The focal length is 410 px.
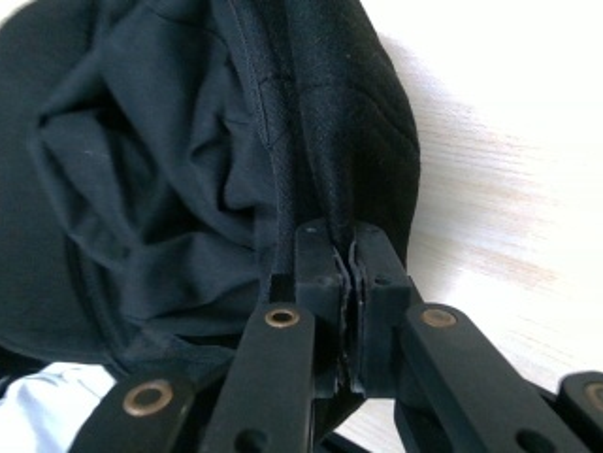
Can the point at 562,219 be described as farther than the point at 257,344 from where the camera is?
Yes

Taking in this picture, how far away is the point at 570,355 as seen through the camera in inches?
6.08

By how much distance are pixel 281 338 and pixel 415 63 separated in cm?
14.7

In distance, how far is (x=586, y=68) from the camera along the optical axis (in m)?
0.144

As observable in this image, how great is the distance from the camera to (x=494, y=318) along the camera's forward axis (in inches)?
6.56

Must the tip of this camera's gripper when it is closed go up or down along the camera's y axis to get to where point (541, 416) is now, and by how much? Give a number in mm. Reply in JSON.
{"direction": "down", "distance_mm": 17}

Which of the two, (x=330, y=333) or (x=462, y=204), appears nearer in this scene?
(x=330, y=333)

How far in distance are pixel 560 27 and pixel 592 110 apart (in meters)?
0.032

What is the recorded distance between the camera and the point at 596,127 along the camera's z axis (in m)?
0.144

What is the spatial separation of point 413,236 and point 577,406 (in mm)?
127

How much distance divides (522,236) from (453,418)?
12.6cm

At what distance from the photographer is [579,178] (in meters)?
0.148

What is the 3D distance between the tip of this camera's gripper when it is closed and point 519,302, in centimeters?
9.5

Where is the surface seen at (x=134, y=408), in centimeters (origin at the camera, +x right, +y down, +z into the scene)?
(-2.2, 2.4, 5.5)

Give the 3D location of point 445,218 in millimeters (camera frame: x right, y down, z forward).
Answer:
(61, -4, 173)

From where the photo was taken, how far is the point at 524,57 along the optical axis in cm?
15.3

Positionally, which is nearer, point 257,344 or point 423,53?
point 257,344

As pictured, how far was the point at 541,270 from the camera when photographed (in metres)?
0.157

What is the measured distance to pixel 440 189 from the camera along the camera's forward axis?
0.567 ft

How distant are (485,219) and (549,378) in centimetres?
6.6

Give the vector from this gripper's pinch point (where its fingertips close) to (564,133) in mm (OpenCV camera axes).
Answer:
(88, -41, 37)

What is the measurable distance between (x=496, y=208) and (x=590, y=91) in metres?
0.051

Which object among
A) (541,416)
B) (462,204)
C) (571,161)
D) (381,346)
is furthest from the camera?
(462,204)

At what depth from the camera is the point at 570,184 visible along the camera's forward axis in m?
0.150

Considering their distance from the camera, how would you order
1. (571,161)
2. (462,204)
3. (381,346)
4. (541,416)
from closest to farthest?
(541,416)
(381,346)
(571,161)
(462,204)

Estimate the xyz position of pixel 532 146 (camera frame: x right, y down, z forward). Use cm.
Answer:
(8.8, -3.0, 15.5)

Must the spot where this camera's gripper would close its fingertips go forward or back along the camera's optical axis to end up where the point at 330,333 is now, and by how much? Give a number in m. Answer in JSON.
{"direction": "back", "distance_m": 0.030}
